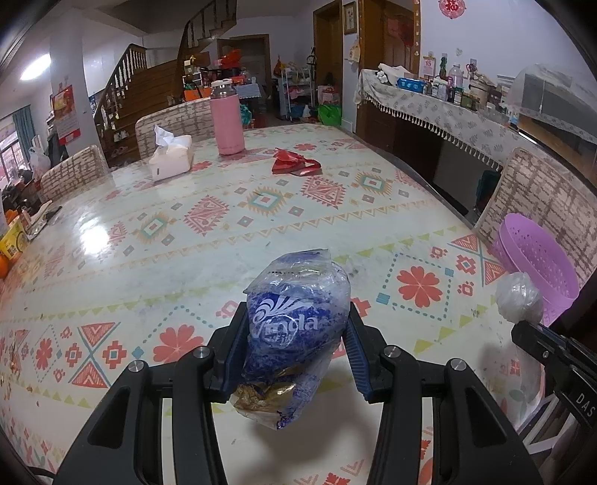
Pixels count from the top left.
[INFO] the surface at (x=465, y=172) depth (from camera): 131.0 cm
[INFO] relative depth the surface at (x=149, y=118) wrt the surface at (x=166, y=274): 48.8 cm
[INFO] the surface at (x=395, y=143) distance from lens: 134.2 cm
[INFO] distance camera to the surface at (x=122, y=209): 36.6 cm
[INFO] distance from camera to the surface at (x=395, y=275): 22.9 cm
[INFO] camera depth of the surface at (x=122, y=350): 16.6 cm
[INFO] distance the surface at (x=395, y=275) to the surface at (x=149, y=118): 108.5 cm
